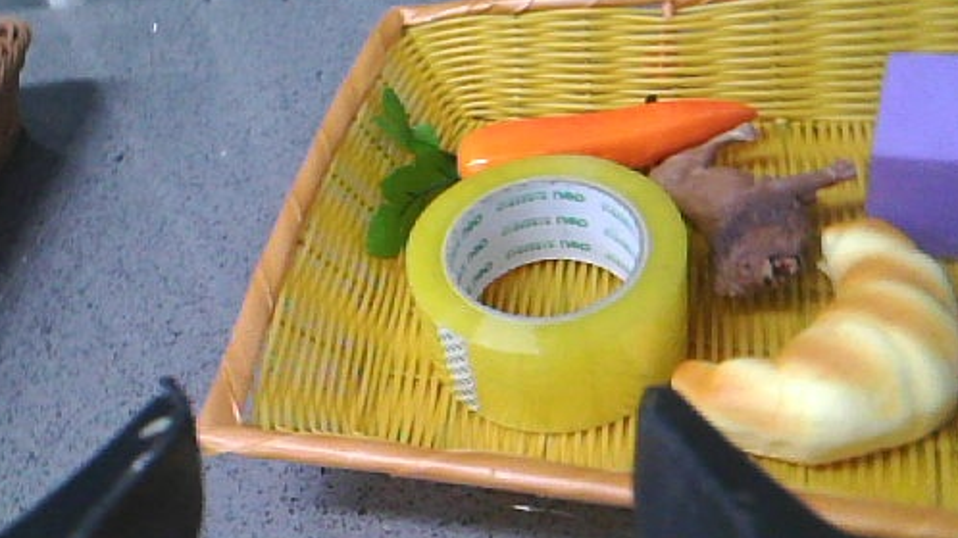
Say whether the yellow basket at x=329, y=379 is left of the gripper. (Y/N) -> Y
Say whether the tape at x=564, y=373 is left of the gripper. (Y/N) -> N
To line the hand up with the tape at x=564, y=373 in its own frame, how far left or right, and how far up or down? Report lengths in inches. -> 2.3 in right, 4.2 in down
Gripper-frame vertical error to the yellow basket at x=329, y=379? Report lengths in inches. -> 5.1 in down
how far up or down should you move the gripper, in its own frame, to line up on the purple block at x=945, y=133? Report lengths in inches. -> 1.2 in down
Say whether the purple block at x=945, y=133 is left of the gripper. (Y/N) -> N
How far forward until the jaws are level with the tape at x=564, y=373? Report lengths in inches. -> 7.7 in
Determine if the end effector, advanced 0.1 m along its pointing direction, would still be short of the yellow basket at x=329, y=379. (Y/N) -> Y
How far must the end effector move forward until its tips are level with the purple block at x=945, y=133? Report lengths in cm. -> 23.8 cm
